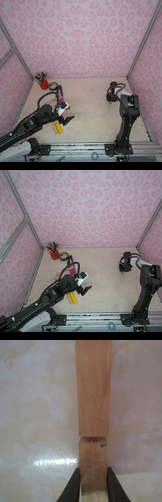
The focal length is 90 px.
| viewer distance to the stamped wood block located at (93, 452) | 7.5 centimetres |
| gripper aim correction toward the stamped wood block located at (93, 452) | Right by 0.1 centimetres, up by 3.3 centimetres |
